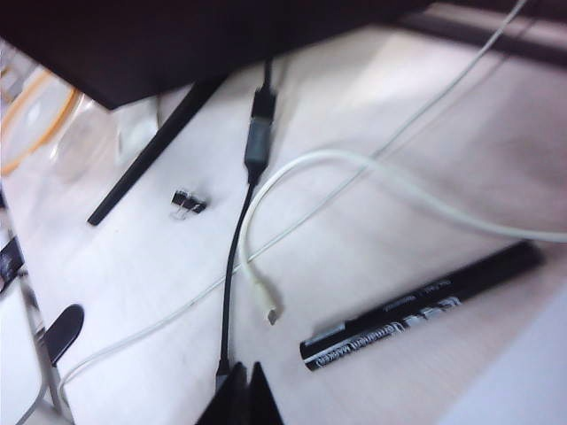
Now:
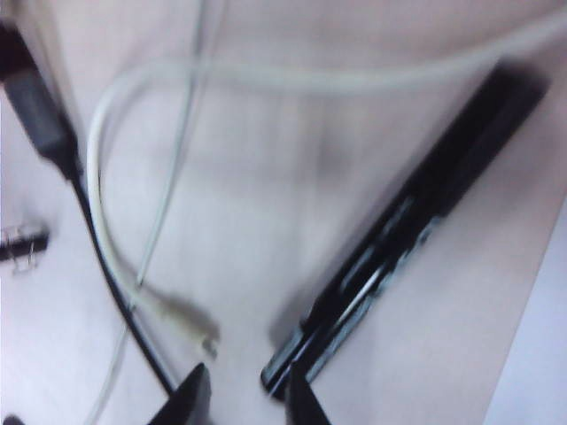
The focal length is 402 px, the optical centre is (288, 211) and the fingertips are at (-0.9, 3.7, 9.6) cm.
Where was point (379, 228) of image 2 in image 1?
[421, 288]
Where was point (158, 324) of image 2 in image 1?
[245, 289]
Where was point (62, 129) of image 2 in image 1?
[264, 157]
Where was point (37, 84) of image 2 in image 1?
[268, 128]
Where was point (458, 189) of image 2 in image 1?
[475, 288]
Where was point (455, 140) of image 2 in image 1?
[486, 263]
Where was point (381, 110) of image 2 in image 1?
[455, 234]
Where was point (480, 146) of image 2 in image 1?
[496, 271]
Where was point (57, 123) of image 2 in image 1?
[264, 152]
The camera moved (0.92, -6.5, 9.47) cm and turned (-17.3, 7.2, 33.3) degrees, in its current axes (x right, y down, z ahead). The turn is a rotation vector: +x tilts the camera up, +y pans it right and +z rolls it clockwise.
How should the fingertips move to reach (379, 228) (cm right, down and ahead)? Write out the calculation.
Same point in image 1: (421, 288)
Lens distortion: small
Corrected for the turn = (421, 288) rotated by (17.3, -7.2, -33.3) degrees = (356, 102)
Parallax in y = 102 - 228 = -126 px
Pixels from centre = 102 - 211 = -109 px
Depth = (focal length * move down - pixels from centre * move ahead) / parallax = (402 * (-6.5) - (-109) * 9.47) / (-126) = (-2613 - (-1032.23)) / (-126) = -1580.77 / (-126) = 12.5 cm
Right of the camera = (x - centre x) * depth / focal length = (379 - 288) * 12.5 / 402 = 2.8 cm
Down from the camera = (y - centre y) * depth / focal length = (228 - 211) * 12.5 / 402 = 0.5 cm
Offset = (right, down, depth) - fingertips = (2.8, 0.5, 12.5) - (-0.9, 3.7, 9.6) = (3.7, -3.2, 2.9) cm
Between the fingers? no
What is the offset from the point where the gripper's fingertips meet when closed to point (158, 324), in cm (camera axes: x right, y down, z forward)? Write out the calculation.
Same point in image 1: (245, 289)
Lens distortion: small
Corrected for the turn = (245, 289) rotated by (17.3, -7.2, -33.3) degrees = (213, 198)
Parallax in y = 198 - 324 = -126 px
Pixels from centre = 198 - 211 = -13 px
Depth = (focal length * move down - pixels from centre * move ahead) / parallax = (402 * (-6.5) - (-13) * 9.47) / (-126) = (-2613 - (-123.11)) / (-126) = -2489.89 / (-126) = 19.8 cm
Right of the camera = (x - centre x) * depth / focal length = (158 - 288) * 19.8 / 402 = -6.4 cm
Down from the camera = (y - centre y) * depth / focal length = (324 - 211) * 19.8 / 402 = 5.6 cm
Offset = (right, down, depth) - fingertips = (-6.4, 5.6, 19.8) - (-0.9, 3.7, 9.6) = (-5.5, 1.9, 10.2) cm
Between the fingers? no
